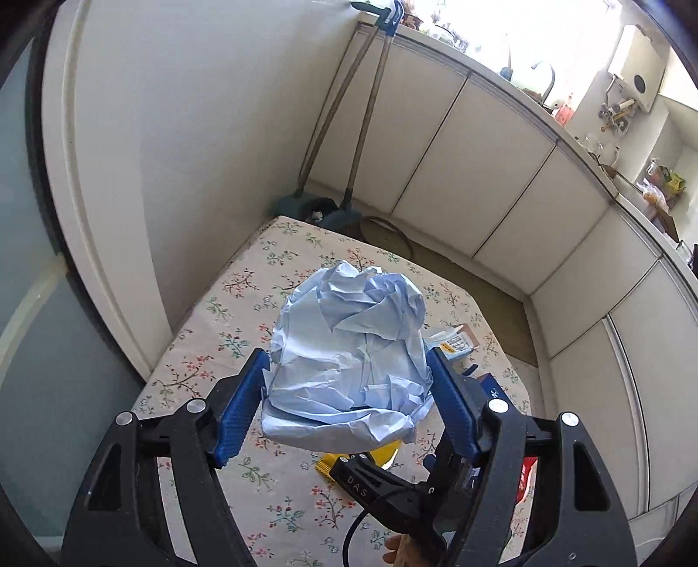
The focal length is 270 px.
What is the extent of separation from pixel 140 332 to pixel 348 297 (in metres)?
0.247

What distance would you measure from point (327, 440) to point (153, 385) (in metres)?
0.258

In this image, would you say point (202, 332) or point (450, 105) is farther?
point (450, 105)

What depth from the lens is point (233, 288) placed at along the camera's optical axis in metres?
0.357

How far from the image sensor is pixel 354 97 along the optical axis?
0.748 metres

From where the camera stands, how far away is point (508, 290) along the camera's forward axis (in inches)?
44.93

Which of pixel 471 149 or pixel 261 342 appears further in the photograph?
pixel 471 149

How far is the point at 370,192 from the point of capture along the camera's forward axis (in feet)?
3.252

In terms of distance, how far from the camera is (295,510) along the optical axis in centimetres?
20.4

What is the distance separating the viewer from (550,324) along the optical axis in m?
0.908

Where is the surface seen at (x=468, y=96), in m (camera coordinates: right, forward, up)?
(0.390, 0.656, 0.616)

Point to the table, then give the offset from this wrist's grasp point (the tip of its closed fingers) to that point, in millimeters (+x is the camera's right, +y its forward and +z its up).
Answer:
(244,297), offset (-144, 224, 18)

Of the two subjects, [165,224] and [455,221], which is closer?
[165,224]

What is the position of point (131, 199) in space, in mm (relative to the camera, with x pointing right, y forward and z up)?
(-166, 149, 65)

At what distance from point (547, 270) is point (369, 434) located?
1.289 m

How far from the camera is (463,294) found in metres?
0.543

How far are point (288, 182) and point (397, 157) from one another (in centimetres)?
38.9

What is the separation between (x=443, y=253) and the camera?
1.111 metres
